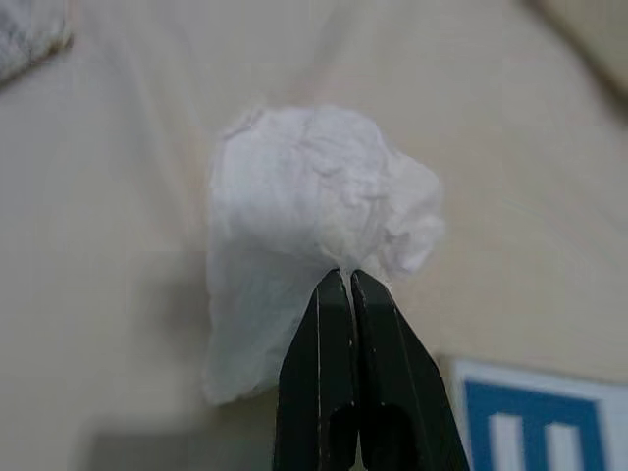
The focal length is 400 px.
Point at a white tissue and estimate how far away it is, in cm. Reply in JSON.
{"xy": [312, 195], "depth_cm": 11.1}
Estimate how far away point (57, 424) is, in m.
0.106
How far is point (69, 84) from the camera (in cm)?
15.0
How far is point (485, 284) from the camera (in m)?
0.135
